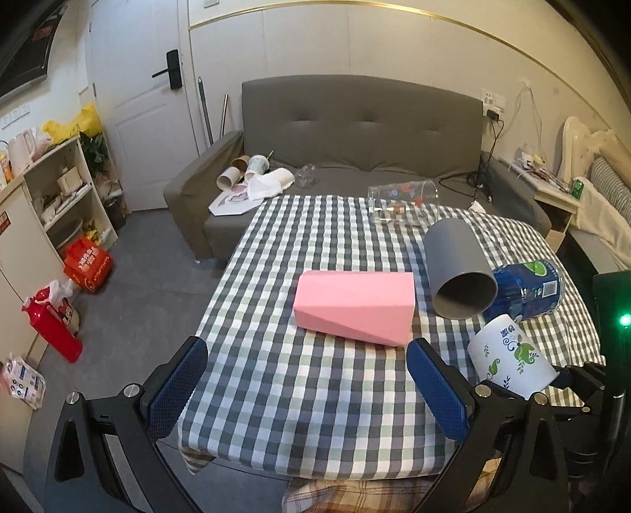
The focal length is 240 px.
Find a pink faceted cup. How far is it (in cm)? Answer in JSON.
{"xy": [354, 308], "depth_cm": 18.1}
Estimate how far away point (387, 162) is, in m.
0.981
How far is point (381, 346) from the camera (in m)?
0.208
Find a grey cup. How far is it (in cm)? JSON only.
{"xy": [457, 268], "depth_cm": 19.0}
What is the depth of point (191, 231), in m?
0.803
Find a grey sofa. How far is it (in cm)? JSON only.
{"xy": [354, 130], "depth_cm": 92.1}
